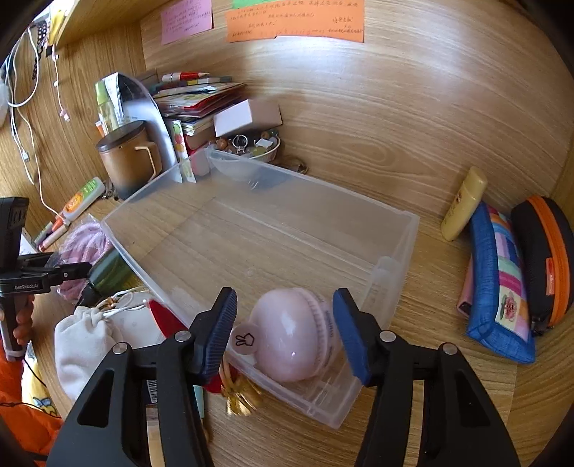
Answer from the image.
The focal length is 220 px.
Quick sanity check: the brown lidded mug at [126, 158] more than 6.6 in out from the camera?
Yep
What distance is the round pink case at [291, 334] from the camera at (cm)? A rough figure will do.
12 cm, roughly.
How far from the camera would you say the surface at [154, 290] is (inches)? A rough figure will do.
It's about 5 in away.
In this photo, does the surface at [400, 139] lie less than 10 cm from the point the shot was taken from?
Nope
